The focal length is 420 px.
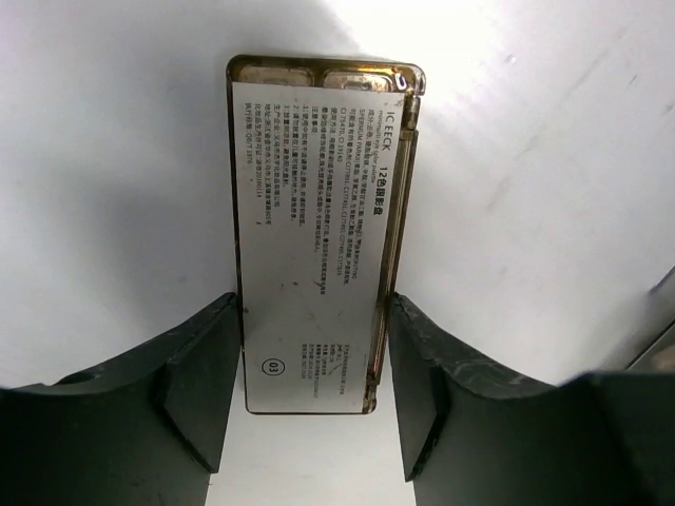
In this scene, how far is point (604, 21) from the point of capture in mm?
115

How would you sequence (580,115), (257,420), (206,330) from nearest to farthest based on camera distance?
(206,330), (580,115), (257,420)

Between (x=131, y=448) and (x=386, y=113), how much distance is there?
0.10 m

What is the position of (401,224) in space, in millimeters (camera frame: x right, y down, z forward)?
(23, -10, 131)

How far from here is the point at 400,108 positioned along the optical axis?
11.2 cm

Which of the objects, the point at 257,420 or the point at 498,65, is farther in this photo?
the point at 257,420

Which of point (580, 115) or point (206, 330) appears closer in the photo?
point (206, 330)

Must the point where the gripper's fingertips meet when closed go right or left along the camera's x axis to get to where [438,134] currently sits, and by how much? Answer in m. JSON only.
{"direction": "right", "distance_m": 0.039}

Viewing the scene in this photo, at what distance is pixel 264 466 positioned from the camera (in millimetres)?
195

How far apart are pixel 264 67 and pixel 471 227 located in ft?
0.28

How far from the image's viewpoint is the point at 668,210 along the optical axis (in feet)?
0.49

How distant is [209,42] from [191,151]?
0.03 metres

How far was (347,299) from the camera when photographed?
0.14m

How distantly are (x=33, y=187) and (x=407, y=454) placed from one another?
0.13 metres

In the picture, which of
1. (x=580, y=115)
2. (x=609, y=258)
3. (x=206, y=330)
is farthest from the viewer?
(x=609, y=258)

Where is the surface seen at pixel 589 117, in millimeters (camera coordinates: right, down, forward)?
(81, -44, 128)

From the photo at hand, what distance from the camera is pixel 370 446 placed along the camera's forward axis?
196 mm

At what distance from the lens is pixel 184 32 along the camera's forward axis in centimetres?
10.6

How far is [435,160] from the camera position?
0.427 ft

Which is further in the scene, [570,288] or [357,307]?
[570,288]

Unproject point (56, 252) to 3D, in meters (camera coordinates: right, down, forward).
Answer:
(-0.088, -0.001, 0.132)

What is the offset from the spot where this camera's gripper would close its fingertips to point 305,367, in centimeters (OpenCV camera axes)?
(-0.3, 2.3, 0.0)

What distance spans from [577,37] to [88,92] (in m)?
0.14

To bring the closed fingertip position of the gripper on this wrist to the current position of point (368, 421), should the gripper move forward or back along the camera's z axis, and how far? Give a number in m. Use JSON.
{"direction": "forward", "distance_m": 0.038}

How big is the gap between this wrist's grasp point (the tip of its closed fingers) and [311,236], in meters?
0.03

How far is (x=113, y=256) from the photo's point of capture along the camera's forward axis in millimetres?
135

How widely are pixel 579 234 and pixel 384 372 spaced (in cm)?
9.2
